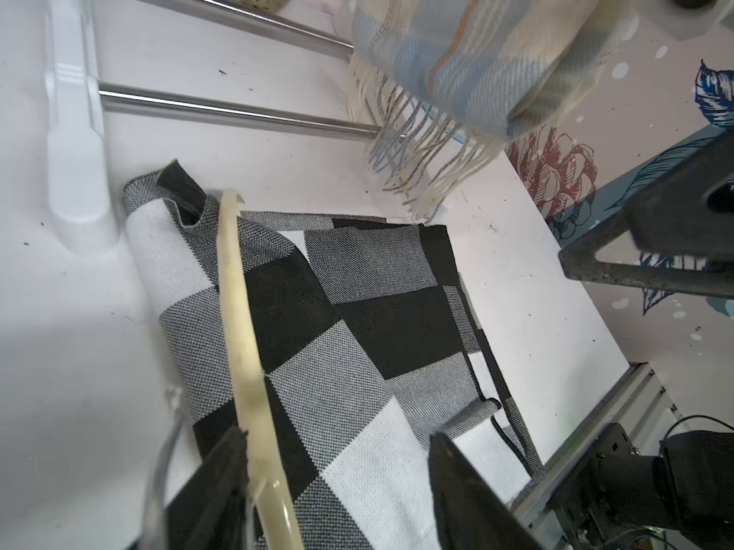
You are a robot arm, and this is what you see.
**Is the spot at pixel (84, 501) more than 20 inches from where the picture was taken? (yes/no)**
no

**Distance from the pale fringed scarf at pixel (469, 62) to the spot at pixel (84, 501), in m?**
0.369 metres

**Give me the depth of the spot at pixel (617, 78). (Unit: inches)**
23.0 inches

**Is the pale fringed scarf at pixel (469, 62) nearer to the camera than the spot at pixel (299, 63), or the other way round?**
the pale fringed scarf at pixel (469, 62)

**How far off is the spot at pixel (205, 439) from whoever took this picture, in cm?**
19.1 centimetres

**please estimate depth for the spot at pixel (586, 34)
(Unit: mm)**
198 millimetres

